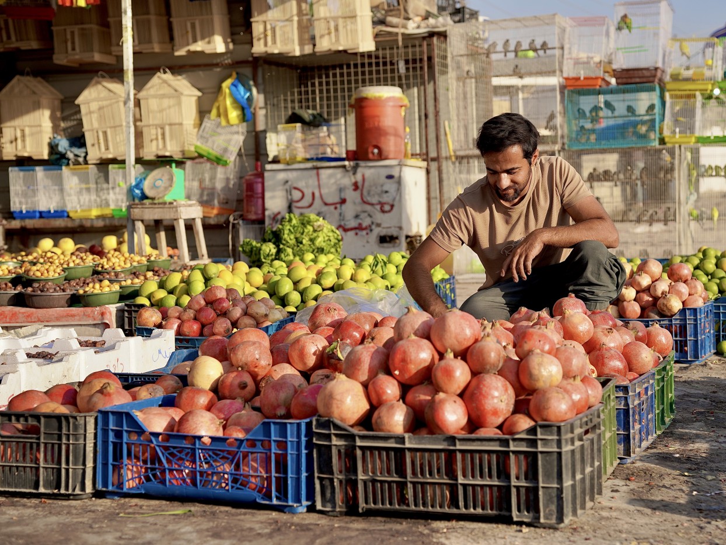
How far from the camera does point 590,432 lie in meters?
3.05

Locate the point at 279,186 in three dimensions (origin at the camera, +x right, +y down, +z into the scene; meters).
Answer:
(-1.18, -1.22, 11.99)

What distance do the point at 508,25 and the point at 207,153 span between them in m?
5.31

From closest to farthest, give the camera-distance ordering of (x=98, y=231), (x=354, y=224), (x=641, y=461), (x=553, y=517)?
(x=553, y=517) → (x=641, y=461) → (x=354, y=224) → (x=98, y=231)

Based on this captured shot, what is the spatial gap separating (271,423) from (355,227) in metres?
8.81

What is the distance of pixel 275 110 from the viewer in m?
13.5

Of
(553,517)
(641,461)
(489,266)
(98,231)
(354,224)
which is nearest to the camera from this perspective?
(553,517)

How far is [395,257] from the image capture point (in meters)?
8.61

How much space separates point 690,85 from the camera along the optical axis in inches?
547

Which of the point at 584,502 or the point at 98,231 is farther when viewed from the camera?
the point at 98,231

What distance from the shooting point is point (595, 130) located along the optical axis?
13845 millimetres

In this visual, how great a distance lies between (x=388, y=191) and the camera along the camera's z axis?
11542 mm

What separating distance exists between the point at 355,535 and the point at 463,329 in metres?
0.84

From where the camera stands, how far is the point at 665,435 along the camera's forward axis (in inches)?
166

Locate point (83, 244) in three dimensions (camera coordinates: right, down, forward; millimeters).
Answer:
(-4617, -462, 14036)

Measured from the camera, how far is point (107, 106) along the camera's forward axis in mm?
12770

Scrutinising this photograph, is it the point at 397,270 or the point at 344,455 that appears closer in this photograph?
the point at 344,455

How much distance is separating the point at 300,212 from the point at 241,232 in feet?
3.86

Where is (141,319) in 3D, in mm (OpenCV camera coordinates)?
(-1619, 341, 6211)

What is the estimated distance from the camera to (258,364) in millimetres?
3694

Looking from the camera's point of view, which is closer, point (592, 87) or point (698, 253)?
point (698, 253)

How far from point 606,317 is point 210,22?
32.1 feet

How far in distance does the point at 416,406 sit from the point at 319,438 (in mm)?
371
